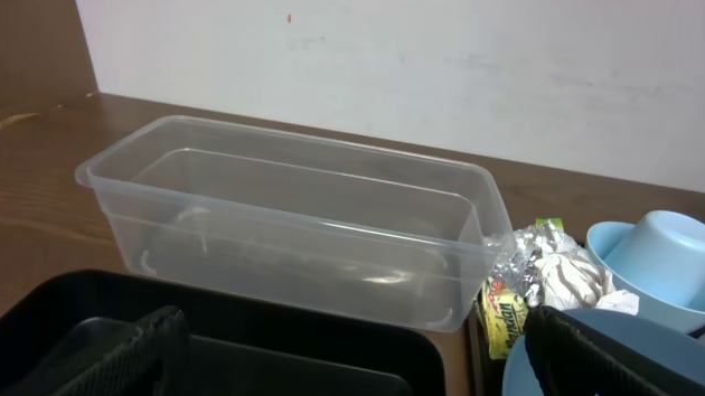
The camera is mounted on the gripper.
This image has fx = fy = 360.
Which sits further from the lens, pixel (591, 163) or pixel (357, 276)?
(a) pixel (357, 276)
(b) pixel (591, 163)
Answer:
b
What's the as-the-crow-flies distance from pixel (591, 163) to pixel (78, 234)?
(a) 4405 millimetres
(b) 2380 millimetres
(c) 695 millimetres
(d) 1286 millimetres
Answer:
c
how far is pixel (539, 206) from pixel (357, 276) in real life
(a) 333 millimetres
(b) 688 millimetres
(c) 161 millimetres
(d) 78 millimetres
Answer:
a
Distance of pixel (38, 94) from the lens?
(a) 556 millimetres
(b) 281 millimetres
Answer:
a
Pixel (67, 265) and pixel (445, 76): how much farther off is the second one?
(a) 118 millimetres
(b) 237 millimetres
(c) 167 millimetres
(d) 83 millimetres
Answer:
b
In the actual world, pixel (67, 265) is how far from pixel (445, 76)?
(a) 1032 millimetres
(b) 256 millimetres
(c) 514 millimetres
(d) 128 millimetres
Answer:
c
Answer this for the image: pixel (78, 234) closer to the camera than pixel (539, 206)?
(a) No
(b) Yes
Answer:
b
